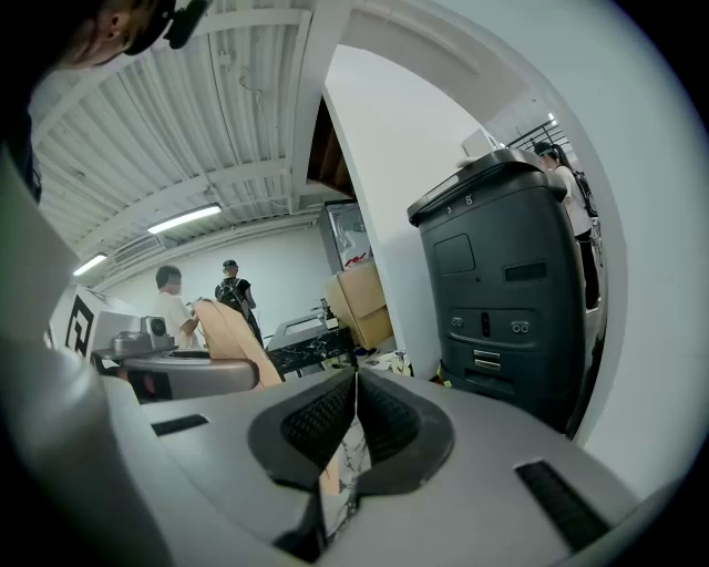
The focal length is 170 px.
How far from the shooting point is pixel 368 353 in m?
1.457

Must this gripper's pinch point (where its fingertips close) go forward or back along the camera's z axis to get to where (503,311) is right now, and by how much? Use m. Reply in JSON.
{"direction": "forward", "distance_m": 0.299}

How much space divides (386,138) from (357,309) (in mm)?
1132

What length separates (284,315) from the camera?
317.6 centimetres

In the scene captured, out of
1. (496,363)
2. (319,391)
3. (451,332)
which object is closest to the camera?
(319,391)

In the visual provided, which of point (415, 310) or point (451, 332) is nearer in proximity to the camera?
point (451, 332)

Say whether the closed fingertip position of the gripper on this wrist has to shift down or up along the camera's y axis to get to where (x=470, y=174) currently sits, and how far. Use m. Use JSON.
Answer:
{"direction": "up", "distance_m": 0.351}

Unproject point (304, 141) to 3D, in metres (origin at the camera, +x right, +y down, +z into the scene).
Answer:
(-0.559, -1.532, 1.414)

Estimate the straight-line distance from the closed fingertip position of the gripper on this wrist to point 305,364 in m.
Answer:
0.891

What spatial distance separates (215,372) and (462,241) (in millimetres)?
630

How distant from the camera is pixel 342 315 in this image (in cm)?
100.2

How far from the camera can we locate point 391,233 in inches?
33.27

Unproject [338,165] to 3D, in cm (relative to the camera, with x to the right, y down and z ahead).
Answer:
(-24.7, -162.0, 198.0)

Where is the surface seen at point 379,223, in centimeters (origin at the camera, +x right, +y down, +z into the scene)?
(11.7, -31.8, 82.7)

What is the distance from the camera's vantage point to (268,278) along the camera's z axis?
3128 mm

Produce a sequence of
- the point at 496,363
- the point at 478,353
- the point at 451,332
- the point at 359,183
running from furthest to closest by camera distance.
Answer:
the point at 359,183, the point at 451,332, the point at 478,353, the point at 496,363

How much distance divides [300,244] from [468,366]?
3.447 m

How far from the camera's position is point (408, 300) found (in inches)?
33.51

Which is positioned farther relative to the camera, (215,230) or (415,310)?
(215,230)

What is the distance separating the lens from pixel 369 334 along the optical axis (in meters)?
0.929

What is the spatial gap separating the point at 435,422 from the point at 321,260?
3559mm

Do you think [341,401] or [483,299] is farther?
[483,299]

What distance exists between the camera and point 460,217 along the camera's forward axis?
47.1 cm

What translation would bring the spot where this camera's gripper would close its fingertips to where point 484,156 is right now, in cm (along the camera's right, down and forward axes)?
(33.3, -38.0, 19.4)

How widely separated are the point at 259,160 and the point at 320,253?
2.086 meters

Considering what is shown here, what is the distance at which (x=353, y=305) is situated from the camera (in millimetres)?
874

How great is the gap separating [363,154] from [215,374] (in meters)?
1.122
